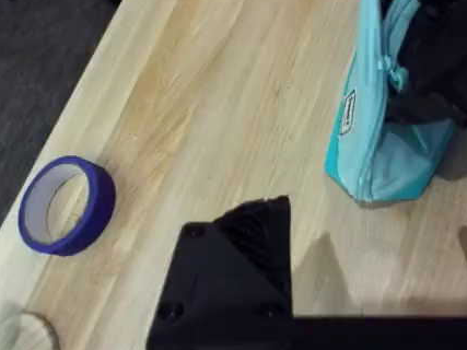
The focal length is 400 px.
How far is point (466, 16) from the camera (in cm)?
16.7
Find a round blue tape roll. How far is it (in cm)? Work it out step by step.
Pixel: (68, 166)
Edges: (44, 252), (89, 162)
Span in the image = √((89 - 44)² + (252 - 162)²) = 101 px
True span ≈ 9.2 cm
Distance = focal length · true span / span in the image = 400 · 9.2 / 101 = 36.4 cm
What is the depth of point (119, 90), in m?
0.44
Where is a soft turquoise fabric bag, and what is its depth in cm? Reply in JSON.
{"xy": [384, 154], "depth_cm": 25.2}
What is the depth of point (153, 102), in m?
0.42
